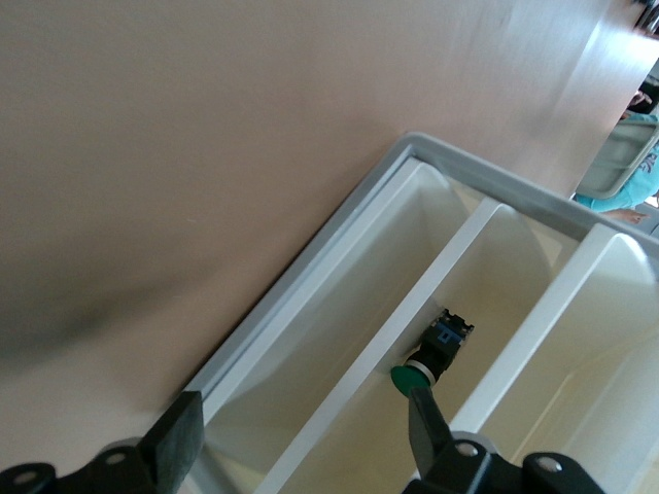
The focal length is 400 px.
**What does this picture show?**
It shows a gripper's dark fingers over a pale, divided container that holds a black part with a green round cap.

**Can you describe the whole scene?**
A pale container with a grey rim and long compartments sits beside a smooth, beige-looking surface, seen at a tilt. Dark gripper fingers reach in from the bottom edge, near a small black and green part in one compartment. In the top right corner, a greyish tray and something bright blue are partly visible.

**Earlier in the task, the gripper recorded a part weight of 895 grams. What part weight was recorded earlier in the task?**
The recorded part weight was 895 grams.

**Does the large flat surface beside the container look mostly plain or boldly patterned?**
It looks mostly plain, with soft shadows and a smooth sheen.

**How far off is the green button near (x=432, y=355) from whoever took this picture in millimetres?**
approximately 310 mm

